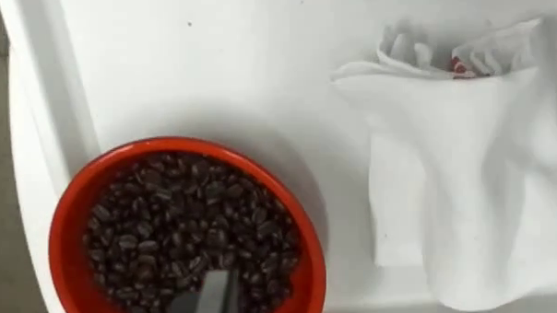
farther from viewpoint the point at x=506, y=100 vs the point at x=239, y=178	the point at x=239, y=178
distance from camera to the point at x=36, y=67	0.405 meters
distance the point at x=266, y=134 to the point at x=535, y=43	0.161 meters
the point at x=136, y=31 camera range	0.411 meters
sensor-to-point at x=535, y=43 distance	0.370 meters
